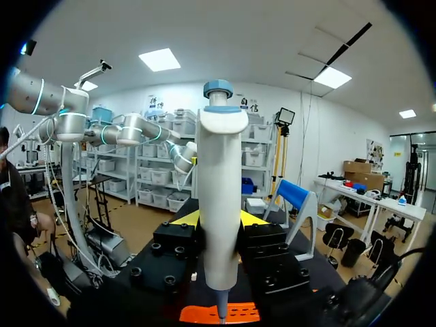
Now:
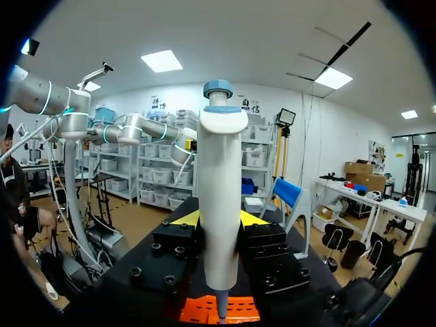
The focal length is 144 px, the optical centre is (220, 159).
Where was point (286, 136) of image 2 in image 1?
[285, 135]
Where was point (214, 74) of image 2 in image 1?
[212, 73]
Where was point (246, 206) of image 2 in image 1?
[249, 207]
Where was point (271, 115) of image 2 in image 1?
[270, 114]
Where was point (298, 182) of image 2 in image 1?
[297, 181]
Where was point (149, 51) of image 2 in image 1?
[147, 49]
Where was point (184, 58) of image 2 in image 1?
[182, 56]
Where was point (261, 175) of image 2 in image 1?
[260, 174]
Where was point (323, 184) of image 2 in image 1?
[322, 183]
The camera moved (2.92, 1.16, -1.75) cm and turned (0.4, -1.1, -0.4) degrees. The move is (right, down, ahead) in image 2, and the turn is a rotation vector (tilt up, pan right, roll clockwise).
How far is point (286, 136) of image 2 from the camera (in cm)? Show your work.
In image 1: (285, 135)
Lens distortion: too large to triangulate
Depth ≈ 216.6 cm
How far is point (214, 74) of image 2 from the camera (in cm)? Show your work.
In image 1: (212, 73)
Lens distortion: too large to triangulate
Depth ≈ 244.5 cm
